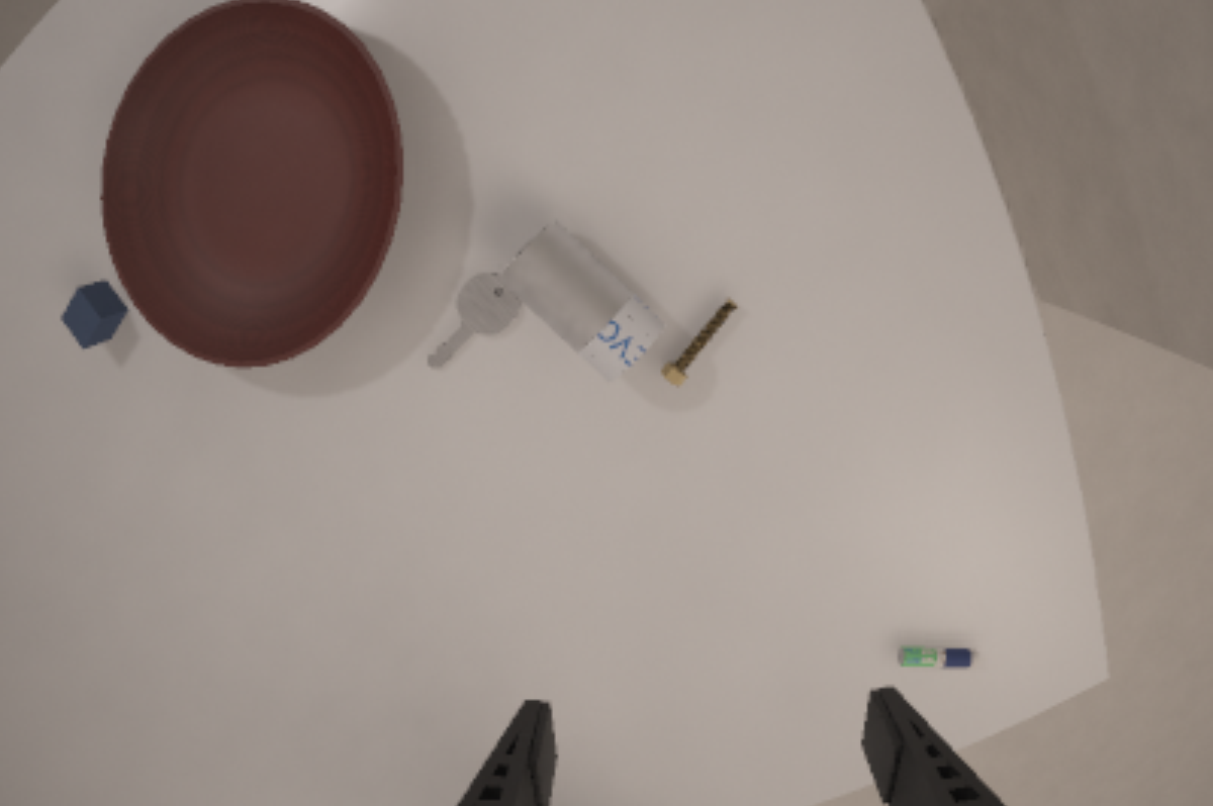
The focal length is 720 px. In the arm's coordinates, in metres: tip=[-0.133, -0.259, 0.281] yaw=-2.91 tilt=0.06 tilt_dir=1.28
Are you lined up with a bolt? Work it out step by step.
Bolt: pixel (695, 346)
Where the gripper would land: (692, 436)
Offset right in the picture ≈ 0.001 m
Offset up in the picture ≈ 0.042 m
Picture right, in the arm's axes = (cos(yaw), sin(yaw)) = (cos(-2.91), sin(-2.91)) = (-0.973, -0.230)
Picture up, in the arm's axes = (-sin(yaw), cos(yaw)) = (0.230, -0.973)
Move = offset right × picture right + offset up × picture up = 0.001 × (-0.973, -0.230) + 0.042 × (0.230, -0.973) = (0.009, -0.041) m
New position = tip + move = (-0.133, -0.259) + (0.009, -0.041) = (-0.124, -0.300) m
Length of the move = √(0.009² + (-0.041)²) = 0.042 m
Lined up (within 0.02 m)? 0.042 ≥ 0.02, so no
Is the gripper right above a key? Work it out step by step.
Key: pixel (477, 313)
Where the gripper would land: (692, 436)
Offset right in the picture ≈ -0.091 m
Offset up in the picture ≈ 0.057 m
Picture right, in the arm's axes = (cos(yaw), sin(yaw)) = (cos(-2.91), sin(-2.91)) = (-0.973, -0.230)
Picture up, in the arm's axes = (-sin(yaw), cos(yaw)) = (0.230, -0.973)
Move = offset right × picture right + offset up × picture up = -0.091 × (-0.973, -0.230) + 0.057 × (0.230, -0.973) = (0.102, -0.035) m
New position = tip + move = (-0.133, -0.259) + (0.102, -0.035) = (-0.031, -0.294) m
Length of the move = √(0.102² + (-0.035)²) = 0.108 m
Lined up (within 0.02 m)? 0.108 ≥ 0.02, so no
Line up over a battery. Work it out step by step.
Battery: pixel (938, 656)
Where the gripper would land: (692, 436)
Offset right in the picture ≈ 0.130 m
Offset up in the picture ≈ -0.121 m
Picture right, in the arm's axes = (cos(yaw), sin(yaw)) = (cos(-2.91), sin(-2.91)) = (-0.973, -0.230)
Picture up, in the arm's axes = (-sin(yaw), cos(yaw)) = (0.230, -0.973)
Move = offset right × picture right + offset up × picture up = 0.130 × (-0.973, -0.230) + (-0.121) × (0.230, -0.973) = (-0.154, 0.088) m
New position = tip + move = (-0.133, -0.259) + (-0.154, 0.088) = (-0.287, -0.171) m
Length of the move = √((-0.154)² + 0.088²) = 0.177 m
Already lined up (within 0.02 m)? 0.177 ≥ 0.02, so no
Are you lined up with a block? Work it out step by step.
Block: pixel (95, 313)
Where the gripper would land: (692, 436)
Offset right in the picture ≈ -0.293 m
Offset up in the picture ≈ 0.076 m
Picture right, in the arm's axes = (cos(yaw), sin(yaw)) = (cos(-2.91), sin(-2.91)) = (-0.973, -0.230)
Picture up, in the arm's axes = (-sin(yaw), cos(yaw)) = (0.230, -0.973)
Move = offset right × picture right + offset up × picture up = -0.293 × (-0.973, -0.230) + 0.076 × (0.230, -0.973) = (0.303, -0.007) m
New position = tip + move = (-0.133, -0.259) + (0.303, -0.007) = (0.170, -0.266) m
Length of the move = √(0.303² + (-0.007)²) = 0.303 m
Lined up (within 0.02 m)? 0.303 ≥ 0.02, so no
